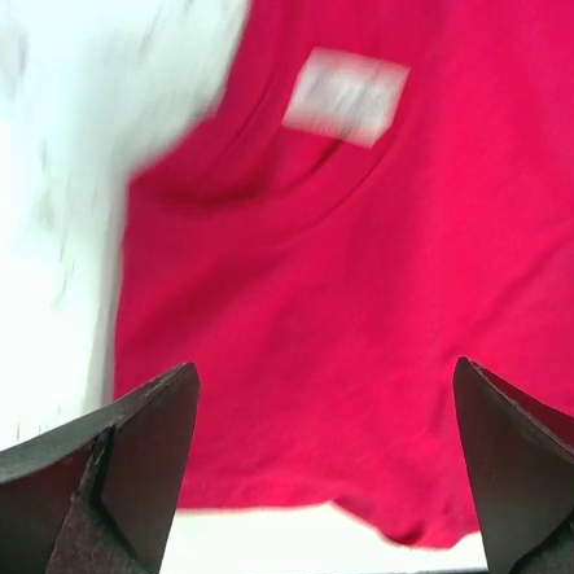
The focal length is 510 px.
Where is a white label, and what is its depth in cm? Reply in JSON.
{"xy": [345, 96], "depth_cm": 22.5}
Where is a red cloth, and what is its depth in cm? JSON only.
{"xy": [535, 227], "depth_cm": 30.2}
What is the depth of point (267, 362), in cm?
24.6
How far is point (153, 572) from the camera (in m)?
0.113
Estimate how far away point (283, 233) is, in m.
0.232
